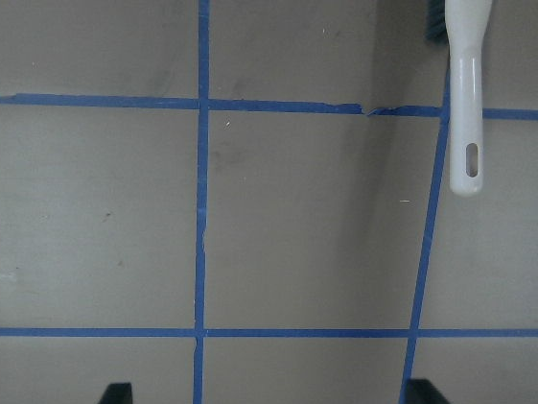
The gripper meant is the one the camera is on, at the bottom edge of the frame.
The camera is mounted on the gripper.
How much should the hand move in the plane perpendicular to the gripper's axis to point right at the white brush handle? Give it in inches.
7.0 in to the right, 8.5 in up
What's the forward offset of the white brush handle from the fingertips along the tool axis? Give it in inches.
8.7 in
